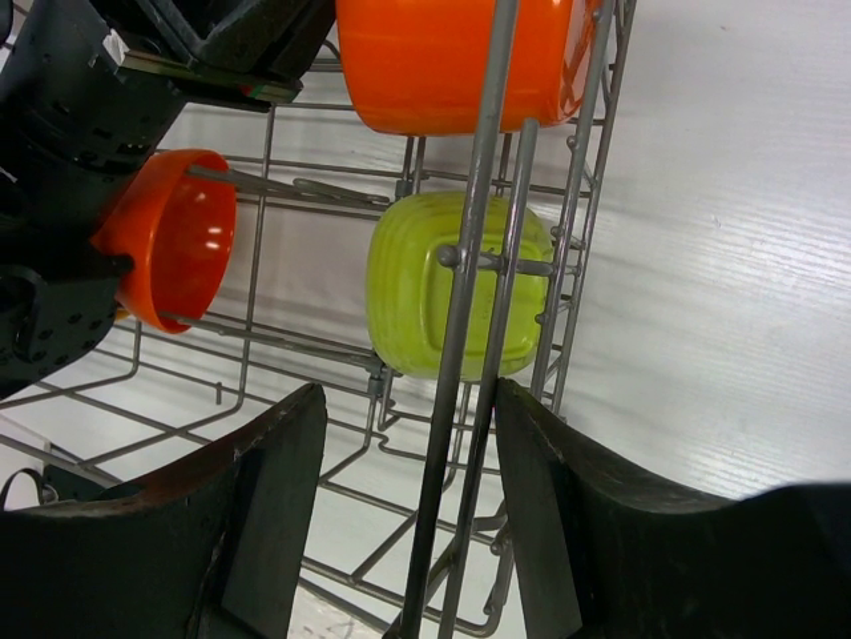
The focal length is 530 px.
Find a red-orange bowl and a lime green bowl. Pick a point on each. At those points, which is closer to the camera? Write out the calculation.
Red-orange bowl: pixel (173, 253), depth ≈ 32.9 cm
Lime green bowl: pixel (408, 286), depth ≈ 24.1 cm
Depths: 24.1 < 32.9
Closer: lime green bowl
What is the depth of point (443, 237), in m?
0.24
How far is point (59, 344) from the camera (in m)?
0.25
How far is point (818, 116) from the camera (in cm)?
27.4
